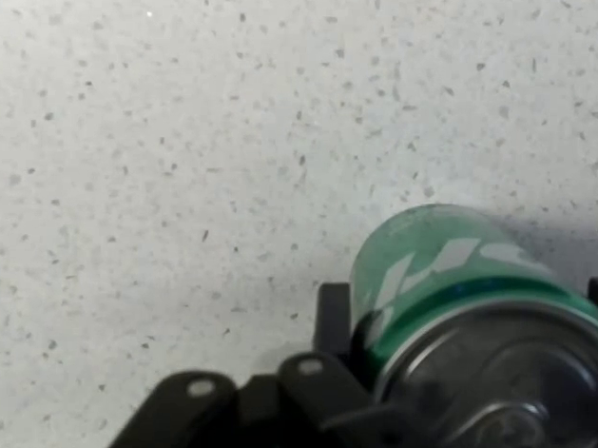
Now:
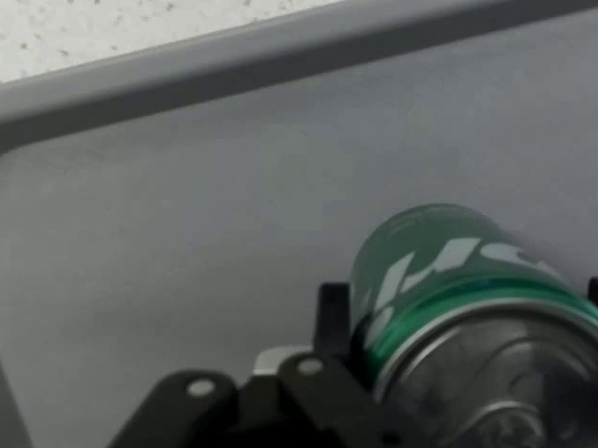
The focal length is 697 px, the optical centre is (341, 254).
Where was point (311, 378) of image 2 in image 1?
on the gripper
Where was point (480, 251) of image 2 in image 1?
moved
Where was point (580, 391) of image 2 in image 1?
moved
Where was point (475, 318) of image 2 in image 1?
moved
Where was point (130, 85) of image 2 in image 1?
out of view
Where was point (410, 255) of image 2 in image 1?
moved
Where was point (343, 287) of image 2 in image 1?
on the gripper
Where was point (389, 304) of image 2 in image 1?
moved
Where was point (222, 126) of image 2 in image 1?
out of view
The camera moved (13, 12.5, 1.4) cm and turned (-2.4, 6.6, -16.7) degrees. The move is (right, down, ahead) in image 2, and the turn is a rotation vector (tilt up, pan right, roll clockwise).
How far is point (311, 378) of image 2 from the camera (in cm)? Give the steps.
In image 1: it moves with the camera, so can't triangulate
Estimated depth ≈ 12.1 cm
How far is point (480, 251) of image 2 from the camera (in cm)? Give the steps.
In image 1: it moved, so can't triangulate
Estimated depth ≈ 16.6 cm
